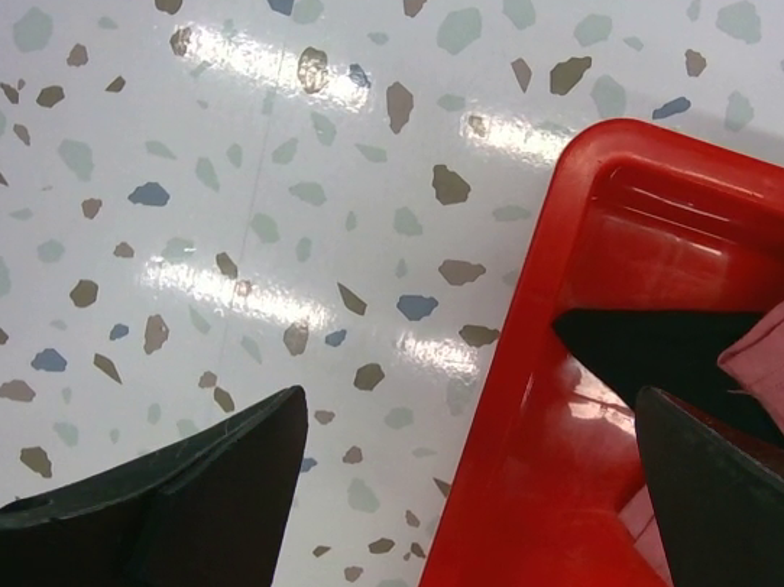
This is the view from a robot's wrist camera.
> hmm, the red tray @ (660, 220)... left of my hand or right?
right
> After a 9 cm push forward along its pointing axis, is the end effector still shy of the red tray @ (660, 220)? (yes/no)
yes
